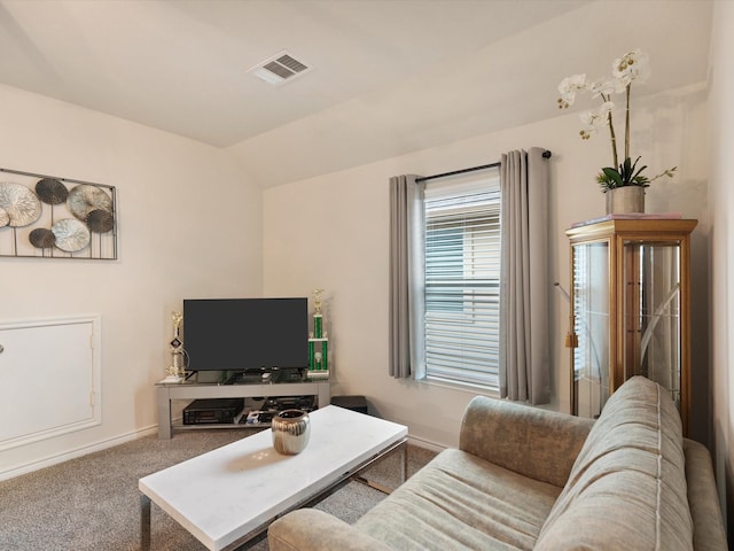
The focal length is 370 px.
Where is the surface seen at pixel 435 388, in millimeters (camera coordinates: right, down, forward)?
(530, 878, 2902)

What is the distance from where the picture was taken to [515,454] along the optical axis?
1.71m

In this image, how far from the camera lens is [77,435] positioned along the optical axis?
2.79 m

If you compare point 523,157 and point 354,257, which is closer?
point 523,157

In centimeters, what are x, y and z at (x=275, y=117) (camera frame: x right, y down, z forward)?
(-74, -128, 303)

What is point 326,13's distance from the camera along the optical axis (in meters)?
1.84

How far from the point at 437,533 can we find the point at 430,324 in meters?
1.81

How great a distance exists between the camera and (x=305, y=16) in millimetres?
1866

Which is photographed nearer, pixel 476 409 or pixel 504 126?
pixel 476 409

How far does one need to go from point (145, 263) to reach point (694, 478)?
11.8 ft

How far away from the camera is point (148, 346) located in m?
3.19

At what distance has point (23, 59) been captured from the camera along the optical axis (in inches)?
87.2

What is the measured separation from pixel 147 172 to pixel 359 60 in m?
2.12

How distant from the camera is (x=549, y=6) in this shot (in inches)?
70.4

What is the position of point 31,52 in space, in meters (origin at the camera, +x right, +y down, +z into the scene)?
(-1.94, -1.29, 2.16)

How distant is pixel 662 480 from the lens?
31.0 inches

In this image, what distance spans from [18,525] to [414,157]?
334 centimetres

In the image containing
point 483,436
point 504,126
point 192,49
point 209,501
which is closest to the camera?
point 209,501

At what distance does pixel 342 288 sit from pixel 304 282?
0.50 metres

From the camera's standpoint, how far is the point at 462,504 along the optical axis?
1429mm

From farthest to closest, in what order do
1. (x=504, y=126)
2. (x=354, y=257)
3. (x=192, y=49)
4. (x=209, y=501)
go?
(x=354, y=257) > (x=504, y=126) > (x=192, y=49) > (x=209, y=501)

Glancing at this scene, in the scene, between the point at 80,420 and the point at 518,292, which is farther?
the point at 80,420

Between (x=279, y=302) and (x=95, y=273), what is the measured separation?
141cm
